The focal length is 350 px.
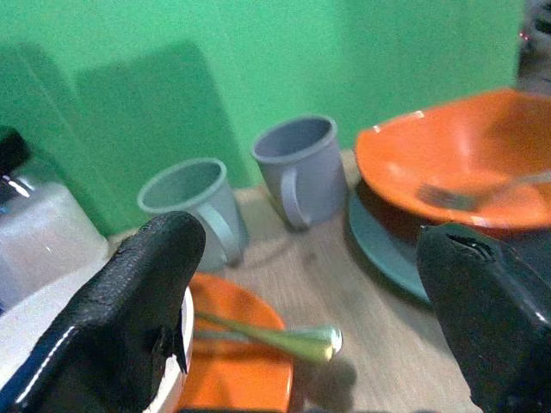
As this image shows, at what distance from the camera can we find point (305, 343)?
0.702ft

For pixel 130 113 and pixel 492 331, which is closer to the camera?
pixel 492 331

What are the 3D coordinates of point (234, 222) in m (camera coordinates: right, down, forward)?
(-0.039, 0.015, 0.315)

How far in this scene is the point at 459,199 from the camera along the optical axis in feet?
0.998

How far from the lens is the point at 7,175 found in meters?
0.304

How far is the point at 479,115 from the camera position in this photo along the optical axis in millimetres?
318

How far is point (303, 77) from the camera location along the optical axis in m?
0.383

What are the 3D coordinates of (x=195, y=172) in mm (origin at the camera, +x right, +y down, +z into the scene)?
(-79, -32, 334)

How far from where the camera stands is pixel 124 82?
1.125 ft

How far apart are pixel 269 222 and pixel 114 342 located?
30.6 centimetres

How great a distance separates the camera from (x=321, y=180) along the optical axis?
30.1cm

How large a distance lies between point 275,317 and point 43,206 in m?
0.253

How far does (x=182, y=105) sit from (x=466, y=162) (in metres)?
0.284

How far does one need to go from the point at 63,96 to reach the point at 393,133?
319mm

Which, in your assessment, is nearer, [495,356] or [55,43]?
[495,356]

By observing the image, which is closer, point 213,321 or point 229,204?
point 213,321

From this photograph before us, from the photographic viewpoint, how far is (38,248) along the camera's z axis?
1.037 ft

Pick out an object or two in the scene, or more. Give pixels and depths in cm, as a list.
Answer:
- green spoon (275, 338): 22.2 cm
- small orange plate (237, 374): 22.5 cm
